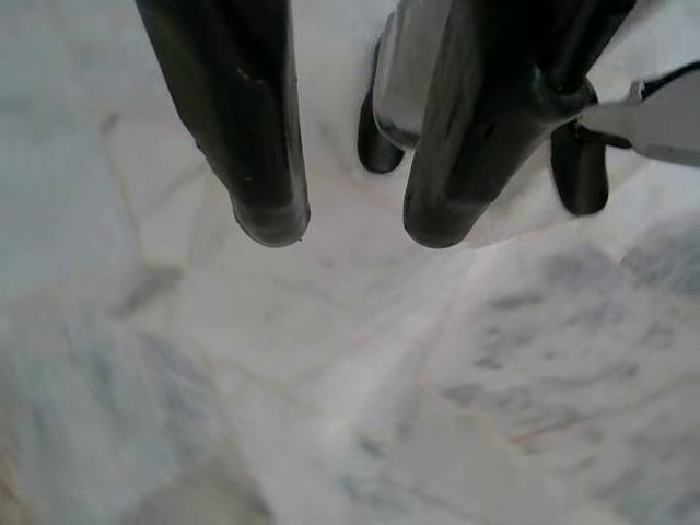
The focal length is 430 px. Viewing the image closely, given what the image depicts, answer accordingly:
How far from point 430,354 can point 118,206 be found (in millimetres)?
500

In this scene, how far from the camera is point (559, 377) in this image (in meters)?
0.658

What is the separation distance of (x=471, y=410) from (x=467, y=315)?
0.148 metres

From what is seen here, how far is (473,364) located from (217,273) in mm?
402

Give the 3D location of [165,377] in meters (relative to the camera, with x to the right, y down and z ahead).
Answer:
(-0.277, 0.172, 0.635)

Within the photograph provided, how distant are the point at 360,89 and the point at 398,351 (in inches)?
14.97

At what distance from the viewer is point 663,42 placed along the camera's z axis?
24.44 inches

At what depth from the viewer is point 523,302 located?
25.37 inches

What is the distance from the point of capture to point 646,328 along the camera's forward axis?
65.6 centimetres

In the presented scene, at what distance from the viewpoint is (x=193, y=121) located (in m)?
0.061

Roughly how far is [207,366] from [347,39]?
0.506 m

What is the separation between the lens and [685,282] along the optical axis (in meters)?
0.651

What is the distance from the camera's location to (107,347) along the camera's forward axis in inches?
24.77

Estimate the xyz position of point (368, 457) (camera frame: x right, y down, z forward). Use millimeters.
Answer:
(22, 299, 657)

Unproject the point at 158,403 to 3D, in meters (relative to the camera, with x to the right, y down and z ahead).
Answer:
(-0.291, 0.211, 0.640)

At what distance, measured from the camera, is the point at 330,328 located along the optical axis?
63.7 cm

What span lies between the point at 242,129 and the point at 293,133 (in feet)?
0.038

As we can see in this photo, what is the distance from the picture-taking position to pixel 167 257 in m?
0.619
